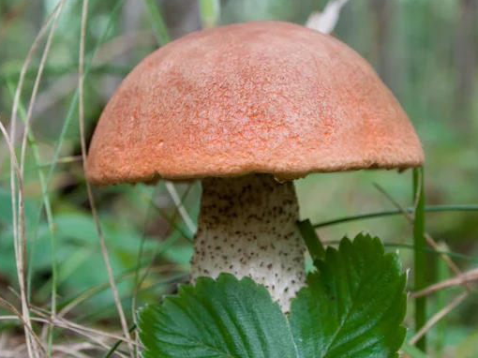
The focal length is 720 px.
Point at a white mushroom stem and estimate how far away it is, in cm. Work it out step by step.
Position in the image: (251, 233)
Endpoints: (212, 178), (293, 296)
Apparent size = sqrt((293 - 212)**2 + (296 - 178)**2) = 143 px
Physical size ~ 4.3 cm
Depth = focal length * physical size / apparent size = 720 * 4.3 / 143 = 21.7 cm
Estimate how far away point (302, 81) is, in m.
0.187
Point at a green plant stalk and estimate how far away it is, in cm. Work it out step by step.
Position in the image: (419, 253)
Endpoints: (417, 169), (423, 350)
Apparent size = sqrt((423 - 417)**2 + (350 - 169)**2) = 181 px
Physical size ~ 5.4 cm
Depth = focal length * physical size / apparent size = 720 * 5.4 / 181 = 21.5 cm
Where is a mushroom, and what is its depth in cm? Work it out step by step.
Position in the image: (249, 137)
Endpoints: (89, 154), (410, 123)
Apparent size = sqrt((410 - 89)**2 + (154 - 123)**2) = 322 px
Physical size ~ 8.6 cm
Depth = focal length * physical size / apparent size = 720 * 8.6 / 322 = 19.2 cm
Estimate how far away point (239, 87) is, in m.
0.185
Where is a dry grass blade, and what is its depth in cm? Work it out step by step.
Position in the image: (426, 234)
Endpoints: (377, 184), (470, 290)
Apparent size = sqrt((470 - 377)**2 + (290 - 184)**2) = 141 px
Physical size ~ 4.8 cm
Depth = focal length * physical size / apparent size = 720 * 4.8 / 141 = 24.5 cm
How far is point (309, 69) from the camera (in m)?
0.190
